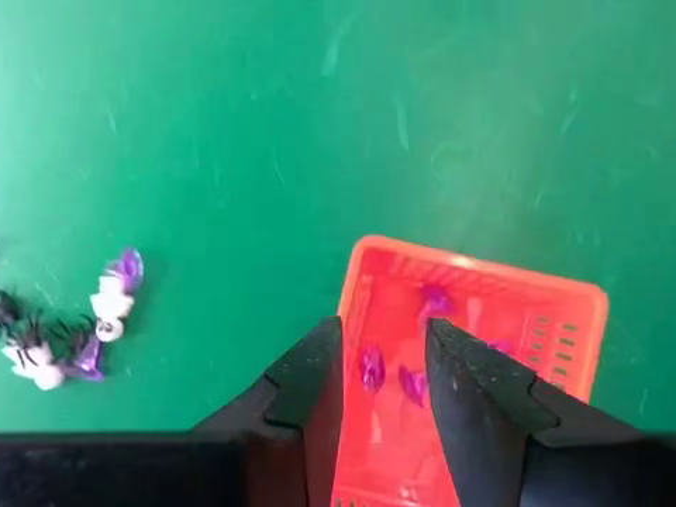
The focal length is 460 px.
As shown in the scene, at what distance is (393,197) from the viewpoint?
0.849ft

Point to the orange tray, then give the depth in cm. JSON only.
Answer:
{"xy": [552, 331], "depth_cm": 22.4}

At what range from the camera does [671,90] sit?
24.9cm

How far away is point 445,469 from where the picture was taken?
249 mm

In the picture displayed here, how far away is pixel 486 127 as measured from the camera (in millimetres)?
256

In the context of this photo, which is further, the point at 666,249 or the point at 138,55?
the point at 138,55

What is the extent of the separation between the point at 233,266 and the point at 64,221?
10.6cm

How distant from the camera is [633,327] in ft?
0.811

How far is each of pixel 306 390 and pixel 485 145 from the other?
8.74 inches

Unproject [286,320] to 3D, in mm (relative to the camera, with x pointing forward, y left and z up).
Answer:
(261, 29, -38)

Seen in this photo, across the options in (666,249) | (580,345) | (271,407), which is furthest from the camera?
(666,249)

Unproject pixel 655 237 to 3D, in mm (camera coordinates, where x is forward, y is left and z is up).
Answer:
(248, -176, 9)

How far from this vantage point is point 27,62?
0.905ft

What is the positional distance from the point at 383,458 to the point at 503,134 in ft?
0.634

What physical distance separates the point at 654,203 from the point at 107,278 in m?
0.310

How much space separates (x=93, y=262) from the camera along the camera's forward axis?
269 millimetres

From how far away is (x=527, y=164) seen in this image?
254 mm

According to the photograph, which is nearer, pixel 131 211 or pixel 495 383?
pixel 495 383
